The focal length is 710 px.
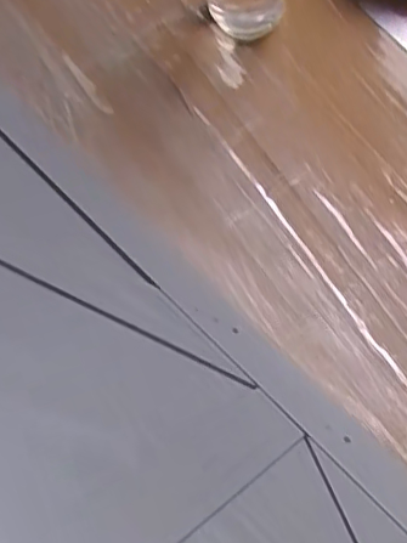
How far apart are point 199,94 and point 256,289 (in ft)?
0.540

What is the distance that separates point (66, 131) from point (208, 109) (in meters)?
0.106

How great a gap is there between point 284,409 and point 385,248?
0.453 feet

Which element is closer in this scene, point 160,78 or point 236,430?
point 236,430

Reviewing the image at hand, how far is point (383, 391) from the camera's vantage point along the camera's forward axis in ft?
1.444

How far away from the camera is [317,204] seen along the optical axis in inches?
19.19

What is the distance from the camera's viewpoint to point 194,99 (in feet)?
1.774

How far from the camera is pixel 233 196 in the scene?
0.495 m

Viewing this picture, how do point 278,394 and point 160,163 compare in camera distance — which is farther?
point 160,163

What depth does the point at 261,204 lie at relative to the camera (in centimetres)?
49.3

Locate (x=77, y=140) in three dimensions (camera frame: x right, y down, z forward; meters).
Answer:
(-0.091, -0.096, 0.543)

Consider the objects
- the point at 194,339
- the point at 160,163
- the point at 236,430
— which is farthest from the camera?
the point at 160,163

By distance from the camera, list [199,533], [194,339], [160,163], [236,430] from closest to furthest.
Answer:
[199,533], [236,430], [194,339], [160,163]

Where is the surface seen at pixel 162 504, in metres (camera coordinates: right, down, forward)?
(-0.019, 0.110, 0.339)

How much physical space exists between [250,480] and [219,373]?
7.2 centimetres

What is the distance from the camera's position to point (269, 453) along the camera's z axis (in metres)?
0.384

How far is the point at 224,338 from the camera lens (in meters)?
0.442

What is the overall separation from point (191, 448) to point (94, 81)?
0.983 ft

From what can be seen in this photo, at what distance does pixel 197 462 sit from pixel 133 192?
0.721ft

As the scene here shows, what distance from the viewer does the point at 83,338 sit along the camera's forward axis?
1.297 ft

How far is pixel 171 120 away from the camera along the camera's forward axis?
51.6 centimetres

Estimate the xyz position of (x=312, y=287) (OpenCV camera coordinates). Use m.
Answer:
(0.074, 0.011, 0.471)

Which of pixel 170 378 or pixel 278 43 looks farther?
pixel 278 43
